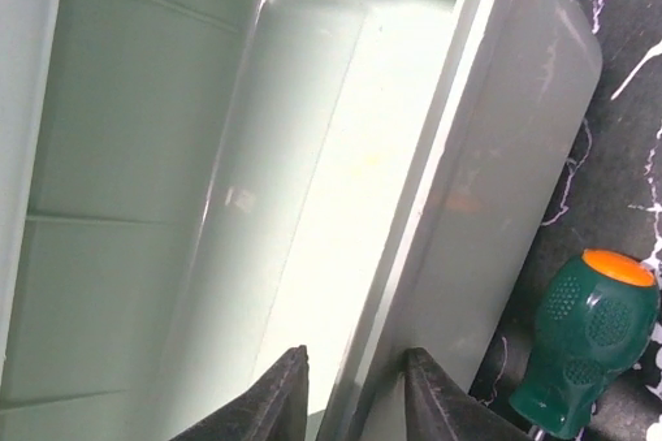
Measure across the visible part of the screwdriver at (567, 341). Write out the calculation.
Actual size ≈ 2.9 cm
Endpoints: (535, 326), (625, 369)
Size in pixels = sqrt((625 - 535)^2 + (369 - 326)^2) = 100 px
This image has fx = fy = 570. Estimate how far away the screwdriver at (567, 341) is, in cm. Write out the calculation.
Depth = focal length * actual size / size in pixels = 570 * 2.9 / 100 = 16.5 cm
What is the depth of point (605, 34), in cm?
18.9
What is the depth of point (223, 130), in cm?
28.4
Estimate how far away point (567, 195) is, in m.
0.199
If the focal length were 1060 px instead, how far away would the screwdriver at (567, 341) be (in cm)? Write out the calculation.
Depth = focal length * actual size / size in pixels = 1060 * 2.9 / 100 = 30.7 cm
